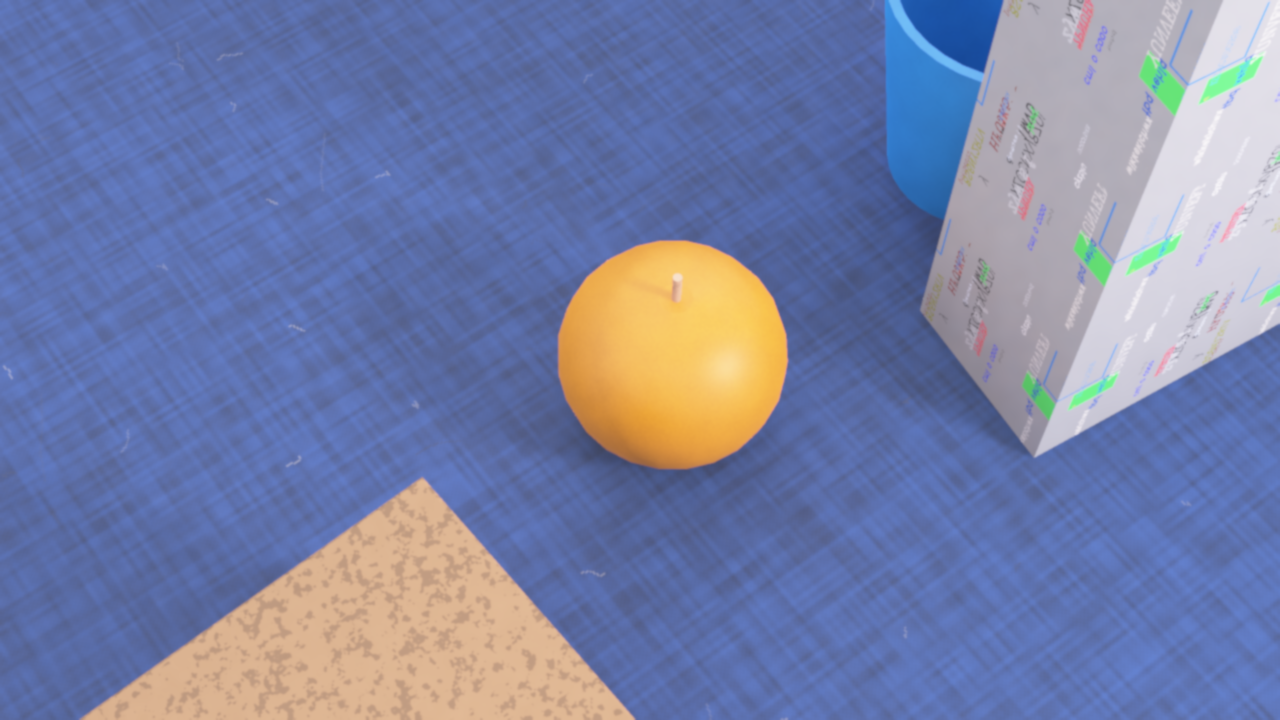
A string stretched from the spot at pixel (1030, 222) to the spot at pixel (68, 205) would measure 289 millimeters.
Straight-line distance, the spot at pixel (48, 70) to the spot at pixel (1030, 387): 321 millimeters.
Measured point to point, the spot at pixel (1048, 441) and the spot at pixel (1007, 347) are 32 millimeters apart.
From the lens, the spot at pixel (1030, 222) is about 503 millimeters away.
Along the camera's viewing axis, the spot at pixel (874, 409) is 570 millimeters out.
The spot at pixel (68, 205) sits 600 millimeters from the camera.
